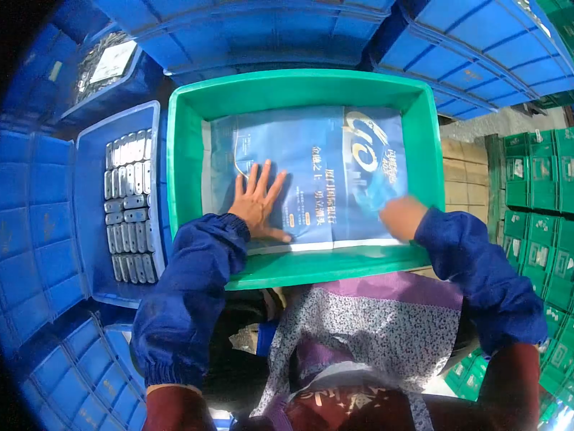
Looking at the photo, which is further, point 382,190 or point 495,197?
point 495,197

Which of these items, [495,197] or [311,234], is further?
[495,197]

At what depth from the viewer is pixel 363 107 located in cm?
41.2

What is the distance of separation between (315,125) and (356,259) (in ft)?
0.922

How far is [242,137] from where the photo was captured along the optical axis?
447 millimetres

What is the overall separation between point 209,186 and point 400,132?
426 mm

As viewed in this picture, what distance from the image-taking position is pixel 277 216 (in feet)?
1.525

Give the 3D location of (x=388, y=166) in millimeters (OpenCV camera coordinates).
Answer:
(218, -111, 441)

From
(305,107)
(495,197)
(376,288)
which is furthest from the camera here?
(495,197)

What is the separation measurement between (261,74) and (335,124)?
0.191 meters

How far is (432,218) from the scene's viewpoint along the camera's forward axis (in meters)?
0.257

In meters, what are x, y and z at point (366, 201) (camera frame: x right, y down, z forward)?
(0.168, -0.030, 0.447)

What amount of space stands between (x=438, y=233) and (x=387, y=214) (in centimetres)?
11.4

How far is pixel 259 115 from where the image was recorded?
433 millimetres

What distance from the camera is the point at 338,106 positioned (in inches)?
16.39

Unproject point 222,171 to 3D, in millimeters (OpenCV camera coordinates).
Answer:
(-142, -95, 460)

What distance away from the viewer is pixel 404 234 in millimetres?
367

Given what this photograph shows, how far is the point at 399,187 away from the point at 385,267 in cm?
19.6

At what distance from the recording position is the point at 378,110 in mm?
409

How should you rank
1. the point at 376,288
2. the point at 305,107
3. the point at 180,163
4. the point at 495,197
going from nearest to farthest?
the point at 180,163 → the point at 305,107 → the point at 376,288 → the point at 495,197

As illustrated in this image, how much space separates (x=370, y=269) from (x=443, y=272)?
0.119 meters

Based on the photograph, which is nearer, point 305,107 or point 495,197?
point 305,107

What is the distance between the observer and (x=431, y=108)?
1.004 ft
